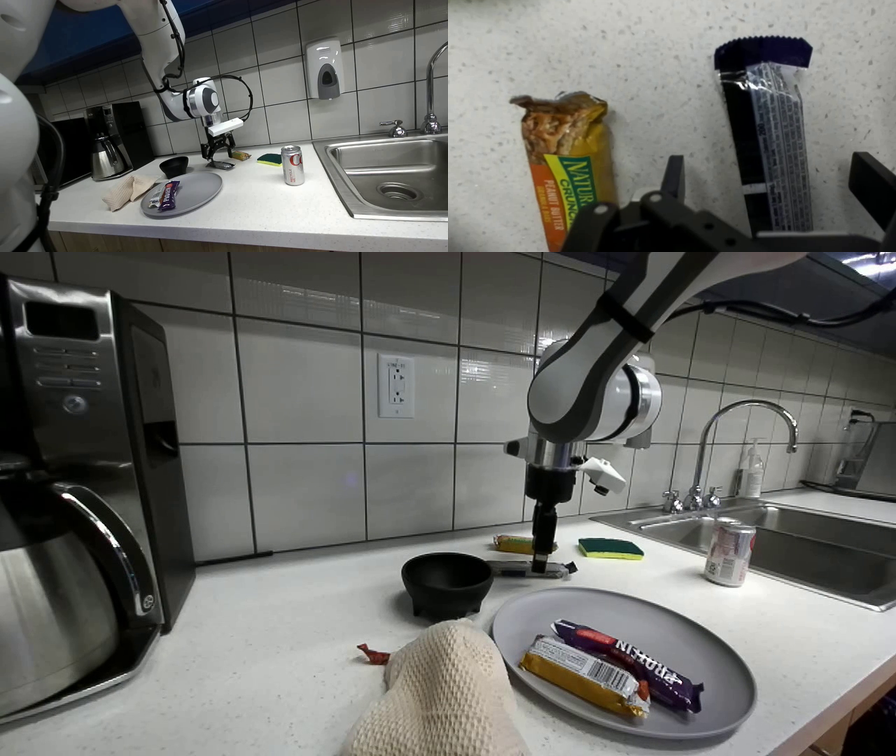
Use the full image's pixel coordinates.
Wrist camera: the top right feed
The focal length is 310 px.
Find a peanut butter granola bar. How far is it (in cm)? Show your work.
Location: (567, 173)
Edges: (533, 178), (610, 158)
Size in pixels = sqrt((610 - 533)^2 + (178 - 158)^2) = 80 px
True size: about 4.3 cm
Distance from the camera = focal length * true size / size in pixels = 310 * 4.3 / 80 = 16.7 cm
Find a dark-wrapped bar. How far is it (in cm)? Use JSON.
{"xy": [774, 152], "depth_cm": 16.3}
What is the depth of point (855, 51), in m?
0.16
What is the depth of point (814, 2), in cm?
15.0
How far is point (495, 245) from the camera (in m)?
0.21
